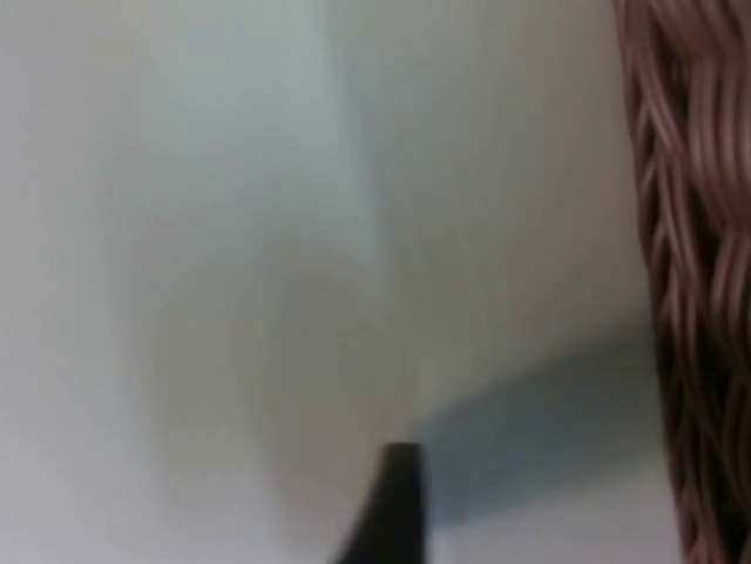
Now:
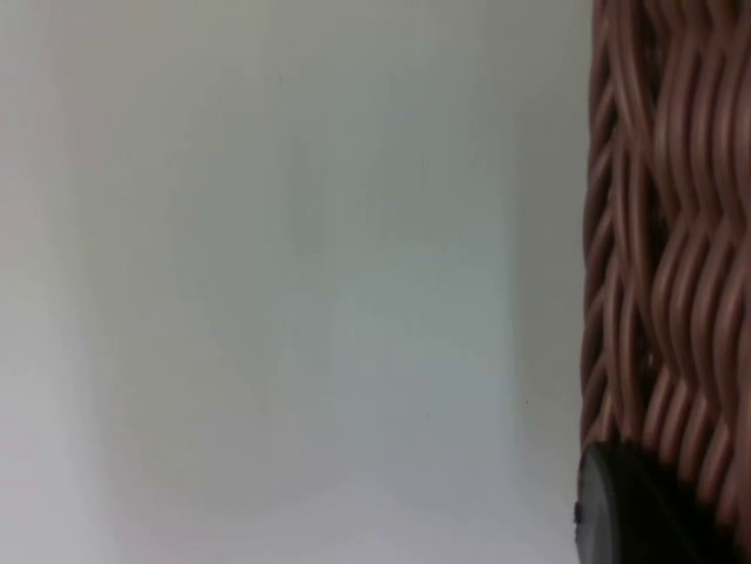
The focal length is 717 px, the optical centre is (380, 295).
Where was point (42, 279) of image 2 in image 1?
out of view
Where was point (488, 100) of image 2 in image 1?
out of view
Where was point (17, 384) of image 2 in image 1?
out of view
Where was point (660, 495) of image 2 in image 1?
on the gripper
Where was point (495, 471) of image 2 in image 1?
out of view
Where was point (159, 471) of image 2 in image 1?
out of view
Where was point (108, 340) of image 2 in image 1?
out of view
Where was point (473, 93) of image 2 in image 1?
out of view
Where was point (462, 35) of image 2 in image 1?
out of view
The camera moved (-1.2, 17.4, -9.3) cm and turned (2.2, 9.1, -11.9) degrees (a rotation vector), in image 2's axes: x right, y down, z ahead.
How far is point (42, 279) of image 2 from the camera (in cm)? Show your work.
Match in image 1: out of view, so can't triangulate
Depth by eye ~ 20.2 cm
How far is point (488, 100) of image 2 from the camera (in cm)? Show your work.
Match in image 1: out of view, so can't triangulate
Depth by eye ~ 24.1 cm
